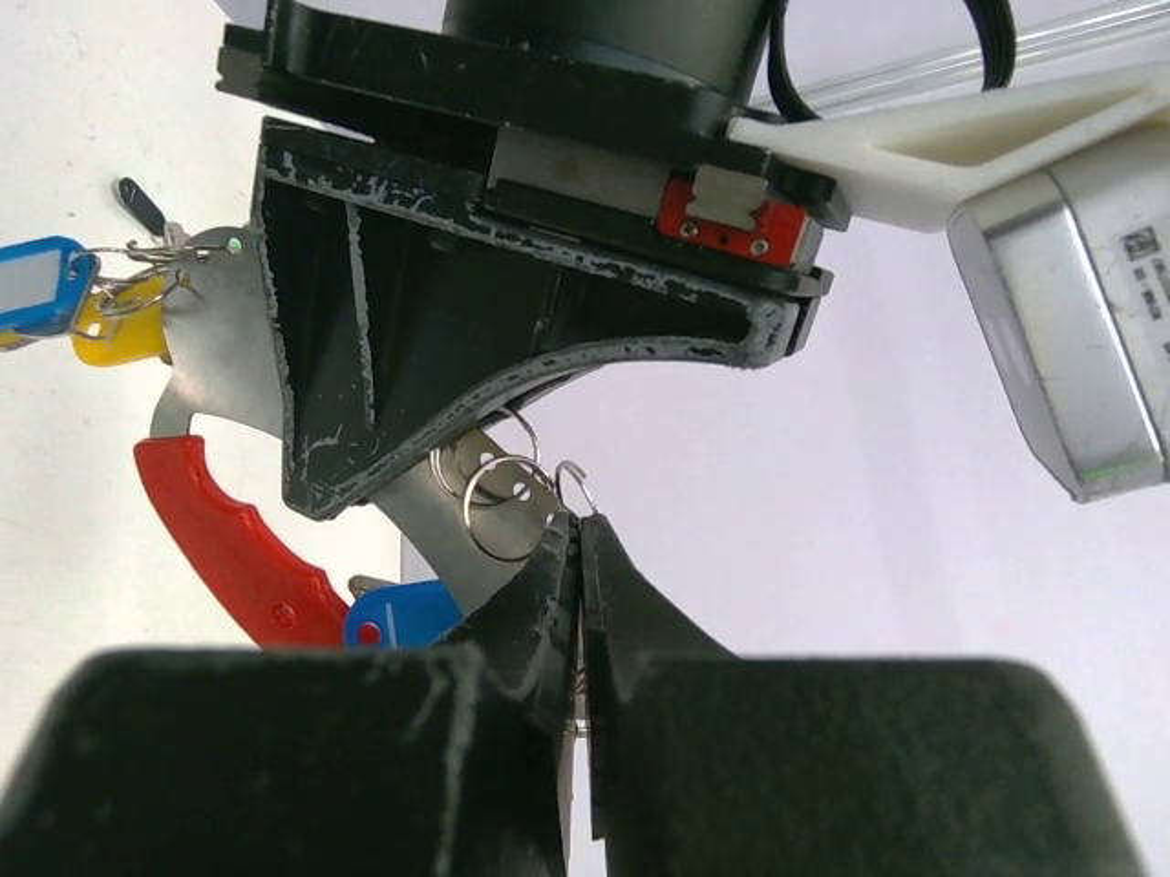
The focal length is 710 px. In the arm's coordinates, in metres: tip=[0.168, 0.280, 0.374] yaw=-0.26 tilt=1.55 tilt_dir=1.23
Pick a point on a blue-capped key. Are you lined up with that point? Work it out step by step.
Blue-capped key: at (399, 616)
Going straight down, the gripper lands at: (484, 541)
Offset right in the image ≈ 0.018 m, after correcting for the viewing angle (in raw pixels, the point is left of the landing spot)
Offset up in the image ≈ -0.008 m
Image right, in the arm's axes = (cos(yaw), sin(yaw)) = (cos(-0.26), sin(-0.26)) = (0.966, -0.257)
Image up, in the arm's axes = (-sin(yaw), cos(yaw)) = (0.257, 0.966)
Move = offset right · image right + offset up · image up = 0.018 · (0.966, -0.257) + (-0.008) · (0.257, 0.966) = (0.015, -0.012) m
New position = tip + move = (0.168, 0.280) + (0.015, -0.012) = (0.183, 0.268) m
Length of the move = √(0.015² + (-0.012)²) = 0.019 m
Lined up (within 0.02 m)? 0.019 < 0.02, so yes
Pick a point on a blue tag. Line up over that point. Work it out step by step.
Blue tag: at (46, 311)
Going straight down, the gripper lands at: (484, 541)
Offset right in the image ≈ -0.041 m
Offset up in the image ≈ 0.062 m
Image right, in the arm's axes = (cos(yaw), sin(yaw)) = (cos(-0.26), sin(-0.26)) = (0.966, -0.257)
Image up, in the arm's axes = (-sin(yaw), cos(yaw)) = (0.257, 0.966)
Move = offset right · image right + offset up · image up = -0.041 · (0.966, -0.257) + 0.062 · (0.257, 0.966) = (-0.024, 0.070) m
New position = tip + move = (0.168, 0.280) + (-0.024, 0.070) = (0.144, 0.350) m
Length of the move = √((-0.024)² + 0.070²) = 0.074 m
Lined up already (within 0.02 m)? 0.074 ≥ 0.02, so no
